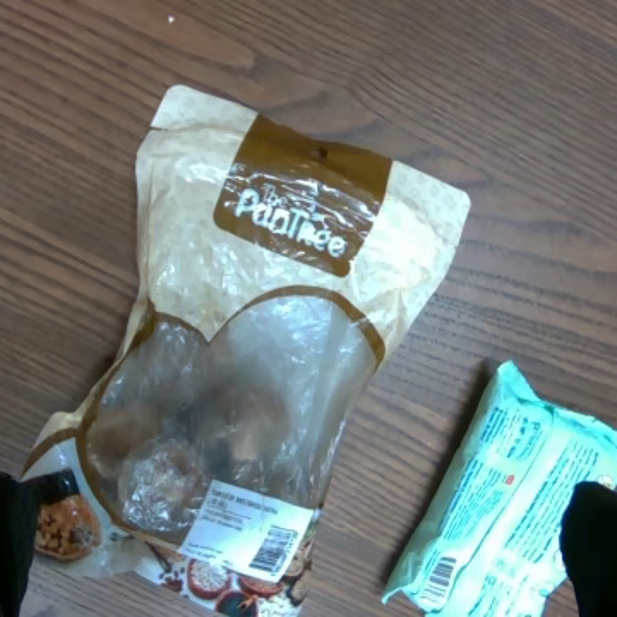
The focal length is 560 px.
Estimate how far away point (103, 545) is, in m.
0.234
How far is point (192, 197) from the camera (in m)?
0.242
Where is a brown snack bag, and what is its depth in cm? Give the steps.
Position in the image: (300, 232)
Edges: (158, 581), (318, 143)
Apparent size = √((318 − 158)² + (581 − 143)²) = 466 px
True size ≈ 20.8 cm
Distance from the camera = focal length × true size ÷ apparent size = 560 × 20.8 ÷ 466 = 25.0 cm
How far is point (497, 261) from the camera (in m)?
0.281
